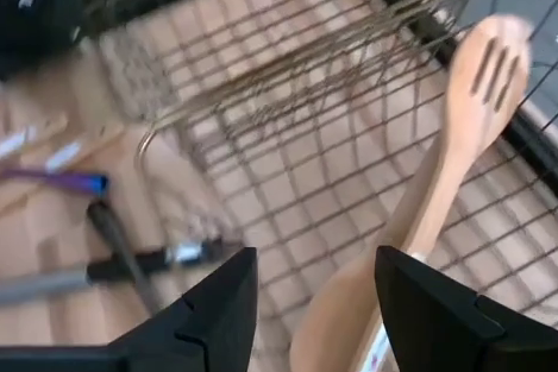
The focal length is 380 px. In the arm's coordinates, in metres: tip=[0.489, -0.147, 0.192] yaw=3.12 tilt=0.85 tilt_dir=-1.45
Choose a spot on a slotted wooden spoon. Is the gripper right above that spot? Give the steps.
Slotted wooden spoon: at (439, 207)
Going straight down, the gripper lands at: (340, 337)
Gap right in the image ≈ 0.069 m
Gap up in the image ≈ 0.074 m
Image right, in the arm's axes = (cos(yaw), sin(yaw)) = (cos(3.12), sin(3.12)) = (-1.000, 0.022)
Image up, in the arm's axes = (-sin(yaw), cos(yaw)) = (-0.022, -1.000)
Move = gap right × image right + gap up × image up = 0.069 × (-1.000, 0.022) + 0.074 × (-0.022, -1.000) = (-0.071, -0.072) m
Goal = tip + move = (0.489, -0.147) + (-0.071, -0.072) = (0.418, -0.219) m
Length of the move = √((-0.071)² + (-0.072)²) = 0.101 m
Lined up (within 0.02 m)? 0.101 ≥ 0.02, so no
